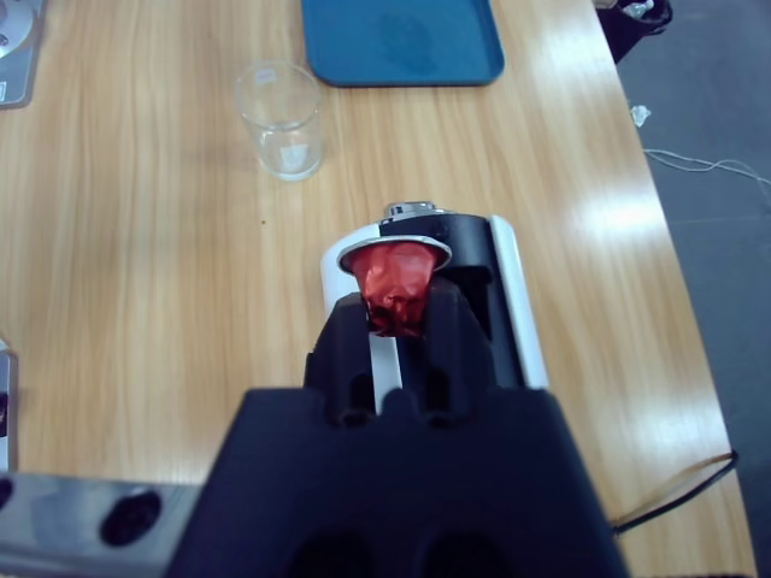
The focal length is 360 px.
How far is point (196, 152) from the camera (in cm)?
36.7
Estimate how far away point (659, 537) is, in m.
0.351
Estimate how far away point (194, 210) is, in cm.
35.5
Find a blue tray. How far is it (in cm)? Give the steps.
Pixel: (363, 42)
Edge pixels: (306, 43), (500, 43)
Apparent span = 500 - 306 = 194 px
Physical span ≈ 23.6 cm
Depth = focal length * physical span / apparent span = 360 * 23.6 / 194 = 43.8 cm
